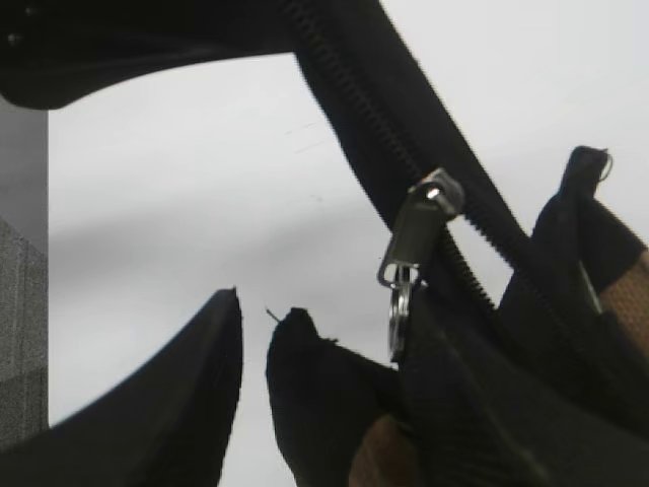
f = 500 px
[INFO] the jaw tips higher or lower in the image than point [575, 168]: lower
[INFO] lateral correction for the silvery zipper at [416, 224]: right
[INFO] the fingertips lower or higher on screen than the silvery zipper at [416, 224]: lower
